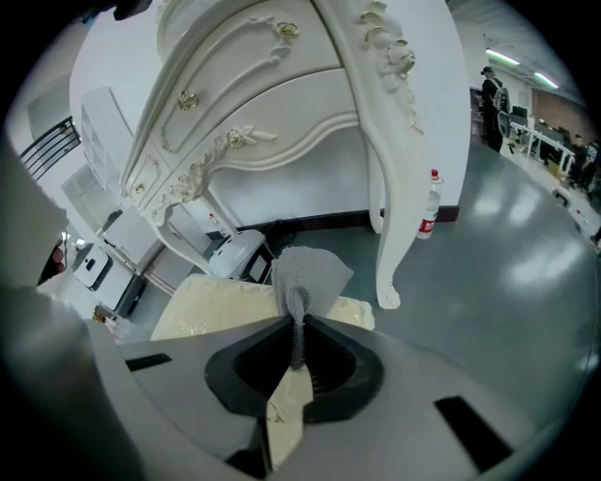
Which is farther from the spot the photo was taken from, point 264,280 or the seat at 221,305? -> point 264,280
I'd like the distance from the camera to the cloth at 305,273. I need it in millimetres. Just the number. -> 111
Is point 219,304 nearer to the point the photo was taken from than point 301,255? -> No
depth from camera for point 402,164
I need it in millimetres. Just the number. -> 138
